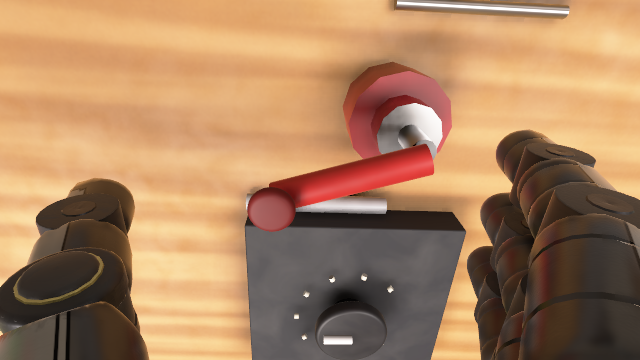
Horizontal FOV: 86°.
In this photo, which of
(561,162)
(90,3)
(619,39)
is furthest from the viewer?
(619,39)

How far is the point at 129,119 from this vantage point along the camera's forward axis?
29.2 centimetres

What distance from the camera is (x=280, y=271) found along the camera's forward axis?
324 mm

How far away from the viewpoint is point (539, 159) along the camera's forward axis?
4.58 inches

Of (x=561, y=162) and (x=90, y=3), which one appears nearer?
(x=561, y=162)

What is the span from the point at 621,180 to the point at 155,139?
438mm

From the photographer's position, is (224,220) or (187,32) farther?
(224,220)

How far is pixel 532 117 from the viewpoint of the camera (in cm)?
30.2

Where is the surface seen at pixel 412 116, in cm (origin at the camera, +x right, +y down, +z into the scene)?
(6.0, -4.1, 22.1)

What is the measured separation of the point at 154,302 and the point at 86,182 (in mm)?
285

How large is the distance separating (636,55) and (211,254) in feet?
1.38

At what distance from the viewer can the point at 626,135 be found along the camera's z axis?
31.1cm

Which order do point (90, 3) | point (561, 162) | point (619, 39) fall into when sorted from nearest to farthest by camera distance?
point (561, 162) → point (90, 3) → point (619, 39)

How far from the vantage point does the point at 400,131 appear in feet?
0.73

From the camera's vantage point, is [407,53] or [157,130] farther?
[157,130]

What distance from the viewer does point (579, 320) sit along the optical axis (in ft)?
0.17

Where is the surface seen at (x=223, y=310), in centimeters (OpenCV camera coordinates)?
(-11.0, 14.8, 39.0)

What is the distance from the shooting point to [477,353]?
435 mm

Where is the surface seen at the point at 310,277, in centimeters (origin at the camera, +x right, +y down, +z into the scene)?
(-0.9, 9.3, 32.8)

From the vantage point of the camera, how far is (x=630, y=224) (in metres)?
0.07

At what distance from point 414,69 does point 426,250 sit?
0.16 m

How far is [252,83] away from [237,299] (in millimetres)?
239

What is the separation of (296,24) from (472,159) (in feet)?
0.64
